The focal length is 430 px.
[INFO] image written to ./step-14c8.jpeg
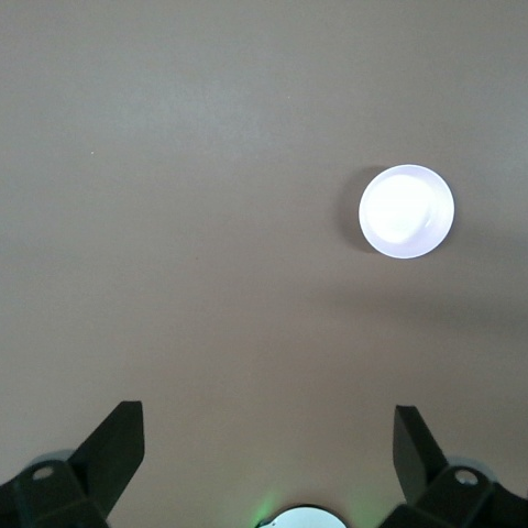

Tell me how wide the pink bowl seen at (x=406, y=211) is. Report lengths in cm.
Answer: About 12.2 centimetres.
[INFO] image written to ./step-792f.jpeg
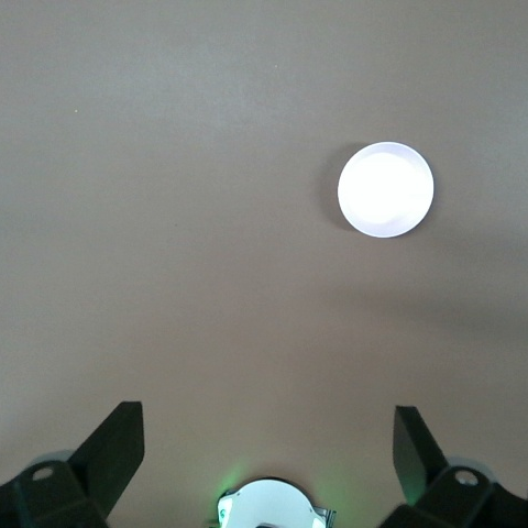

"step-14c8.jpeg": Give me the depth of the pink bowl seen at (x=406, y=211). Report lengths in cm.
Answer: The depth is 58.5 centimetres.
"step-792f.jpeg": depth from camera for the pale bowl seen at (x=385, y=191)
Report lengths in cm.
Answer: It's about 58.1 centimetres away.
